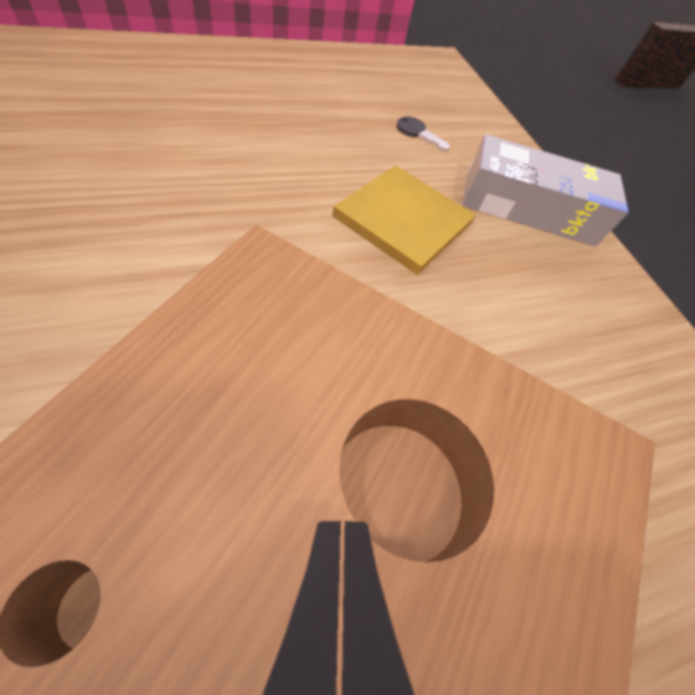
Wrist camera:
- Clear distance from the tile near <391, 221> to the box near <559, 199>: 10mm
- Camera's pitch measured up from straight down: 33°
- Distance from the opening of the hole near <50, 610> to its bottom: 27mm
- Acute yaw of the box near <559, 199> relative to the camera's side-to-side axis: 15°
